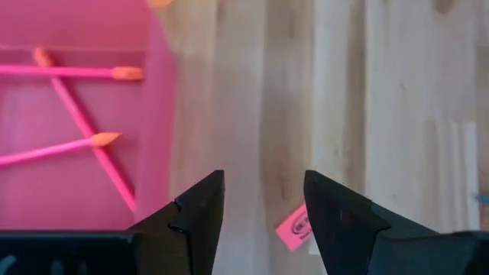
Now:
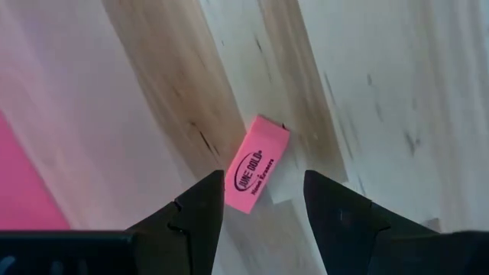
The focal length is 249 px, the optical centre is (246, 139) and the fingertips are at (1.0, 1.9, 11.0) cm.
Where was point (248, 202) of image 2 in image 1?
[296, 243]
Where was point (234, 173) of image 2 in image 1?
[293, 220]
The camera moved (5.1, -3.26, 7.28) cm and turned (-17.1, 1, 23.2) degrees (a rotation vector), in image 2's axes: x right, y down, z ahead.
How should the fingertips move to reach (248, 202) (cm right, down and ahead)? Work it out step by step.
Match in image 1: (296, 243)
Lens distortion: small
Without the rotation = (296, 243) rotated by (17.1, -1, -23.2) degrees = (309, 140)
Shift in y = 140 - 202 = -62 px
Pixels from centre = 140 - 139 = 1 px
Depth = (focal length * move down - pixels from centre * move ahead) / shift = (249 * (-3.26) - 1 * 7.28) / (-62) = (-811.74 - 7.28) / (-62) = -819.02 / (-62) = 13.2 cm
Right of the camera = (x - centre x) * depth / focal length = (248 - 246) * 13.2 / 249 = 0.1 cm
Down from the camera = (y - centre y) * depth / focal length = (202 - 139) * 13.2 / 249 = 3.3 cm
From the fingertips = (right, down, depth) - fingertips = (0.1, 3.3, 13.2) - (1.0, 1.9, 11.0) = (-0.9, 1.4, 2.2) cm
Between the fingers? no
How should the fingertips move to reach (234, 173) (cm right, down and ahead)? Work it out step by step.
Match in image 1: (293, 220)
Lens distortion: small
Without the rotation = (293, 220) rotated by (17.1, -1, -23.2) degrees = (299, 122)
Shift in x = 299 - 234 = 65 px
Pixels from centre = 299 - 246 = 53 px
Depth = (focal length * move right - pixels from centre * move ahead) / shift = (249 * 5.1 - 53 * 7.28) / 65 = (1269.9 - 385.84) / 65 = 884.06 / 65 = 13.6 cm
Right of the camera = (x - centre x) * depth / focal length = (234 - 246) * 13.6 / 249 = -0.7 cm
Down from the camera = (y - centre y) * depth / focal length = (173 - 139) * 13.6 / 249 = 1.9 cm
From the fingertips = (right, down, depth) - fingertips = (-0.7, 1.9, 13.6) - (1.0, 1.9, 11.0) = (-1.7, 0.0, 2.6) cm
Between the fingers? no
